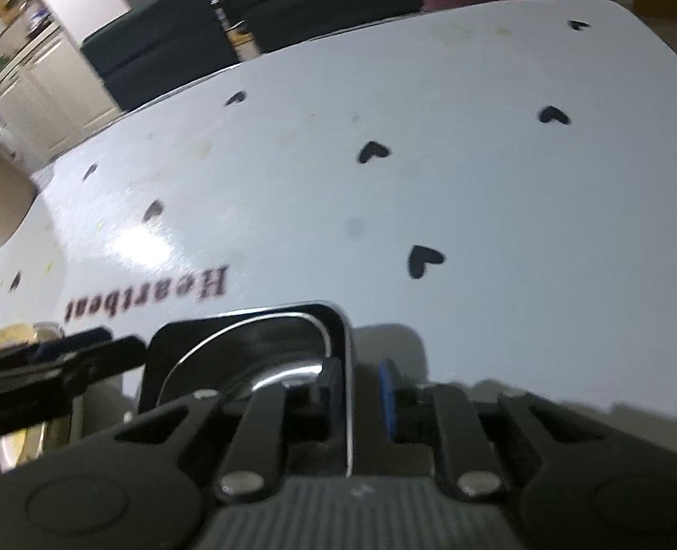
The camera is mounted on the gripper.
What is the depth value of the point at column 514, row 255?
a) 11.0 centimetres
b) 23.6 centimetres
b
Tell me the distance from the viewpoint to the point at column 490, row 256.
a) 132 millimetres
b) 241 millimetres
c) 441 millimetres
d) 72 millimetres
b
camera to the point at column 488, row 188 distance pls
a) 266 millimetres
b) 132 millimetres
a
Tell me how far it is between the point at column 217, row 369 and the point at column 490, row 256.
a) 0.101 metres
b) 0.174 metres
b
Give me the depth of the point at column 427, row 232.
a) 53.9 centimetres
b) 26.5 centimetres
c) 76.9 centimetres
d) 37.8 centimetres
b
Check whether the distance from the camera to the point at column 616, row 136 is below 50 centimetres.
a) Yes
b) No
a
